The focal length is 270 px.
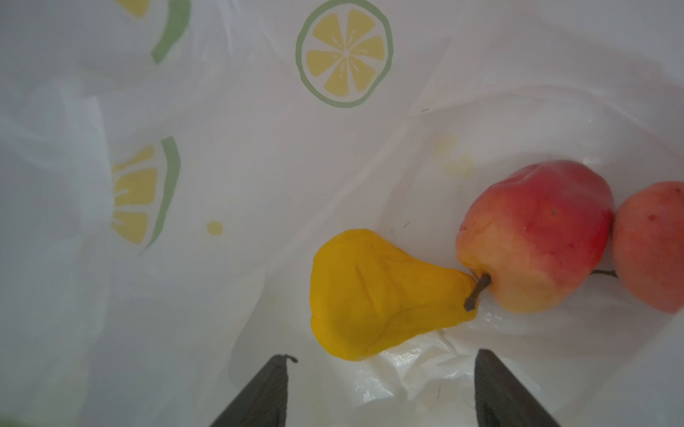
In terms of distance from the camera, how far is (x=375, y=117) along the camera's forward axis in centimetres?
21.5

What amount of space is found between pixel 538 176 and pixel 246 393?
146 millimetres

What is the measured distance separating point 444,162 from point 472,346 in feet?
0.343

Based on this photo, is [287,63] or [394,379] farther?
[287,63]

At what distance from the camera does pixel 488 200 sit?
13.1 cm

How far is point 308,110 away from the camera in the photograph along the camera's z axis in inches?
9.66

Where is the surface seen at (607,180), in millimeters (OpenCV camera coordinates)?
(135, -16, 130)

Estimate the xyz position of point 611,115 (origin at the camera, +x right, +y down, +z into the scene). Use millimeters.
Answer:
(143, -49, 135)

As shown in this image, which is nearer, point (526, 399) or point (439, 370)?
point (526, 399)

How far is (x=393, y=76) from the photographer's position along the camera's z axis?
0.213 meters

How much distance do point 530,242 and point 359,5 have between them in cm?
22.9

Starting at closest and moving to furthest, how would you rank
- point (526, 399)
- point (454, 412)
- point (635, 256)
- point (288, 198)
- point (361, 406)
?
point (526, 399)
point (635, 256)
point (454, 412)
point (361, 406)
point (288, 198)

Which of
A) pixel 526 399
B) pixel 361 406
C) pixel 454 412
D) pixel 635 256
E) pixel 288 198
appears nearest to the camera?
pixel 526 399

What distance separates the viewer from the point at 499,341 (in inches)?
5.51

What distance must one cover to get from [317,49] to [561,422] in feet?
0.960

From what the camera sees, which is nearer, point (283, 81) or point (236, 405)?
point (236, 405)

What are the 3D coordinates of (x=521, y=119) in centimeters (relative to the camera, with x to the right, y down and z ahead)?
(10.9, -5.3, 15.8)

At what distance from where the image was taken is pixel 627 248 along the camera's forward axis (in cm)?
11.0

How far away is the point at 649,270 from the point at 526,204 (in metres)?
0.051

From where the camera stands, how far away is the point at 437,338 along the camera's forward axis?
153 millimetres

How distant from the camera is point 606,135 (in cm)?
13.5

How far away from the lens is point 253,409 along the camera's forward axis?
0.074m

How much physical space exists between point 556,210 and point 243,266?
22.4 cm
